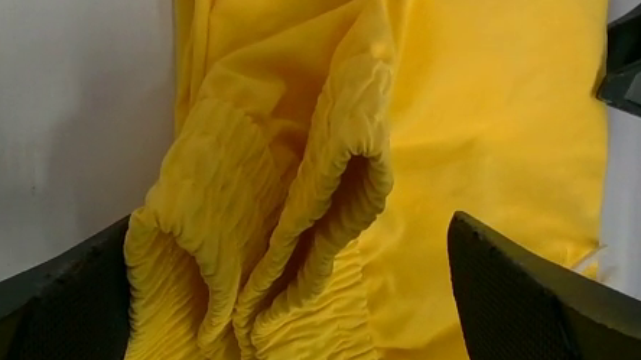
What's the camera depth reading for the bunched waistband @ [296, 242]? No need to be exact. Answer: 14 cm
